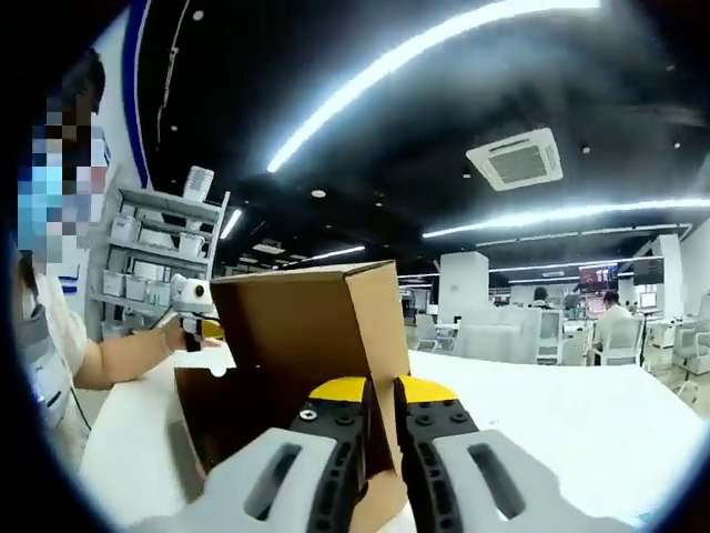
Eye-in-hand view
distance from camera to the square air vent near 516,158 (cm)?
186.1 centimetres
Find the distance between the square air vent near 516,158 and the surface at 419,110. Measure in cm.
108.6 centimetres
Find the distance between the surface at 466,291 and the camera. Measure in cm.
504.3 centimetres
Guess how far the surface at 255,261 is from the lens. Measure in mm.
5660 millimetres
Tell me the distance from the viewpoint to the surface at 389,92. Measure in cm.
163.1 centimetres
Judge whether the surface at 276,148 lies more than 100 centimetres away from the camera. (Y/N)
Y
